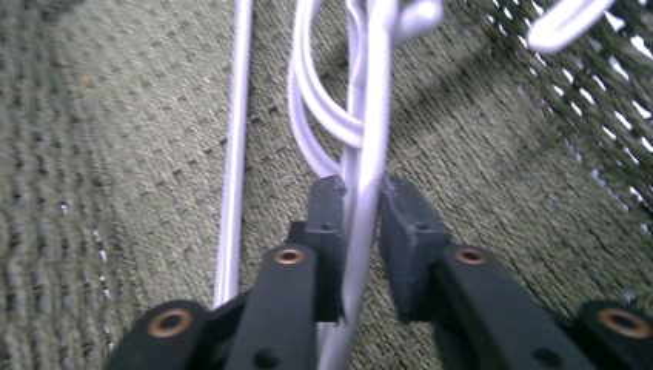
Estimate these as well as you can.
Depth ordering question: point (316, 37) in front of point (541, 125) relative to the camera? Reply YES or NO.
NO.
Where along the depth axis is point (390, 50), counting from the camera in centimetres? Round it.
10
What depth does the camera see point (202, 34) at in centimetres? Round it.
23
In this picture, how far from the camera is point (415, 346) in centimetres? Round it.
16
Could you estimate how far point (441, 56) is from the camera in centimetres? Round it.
19
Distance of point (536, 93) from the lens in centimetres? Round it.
17
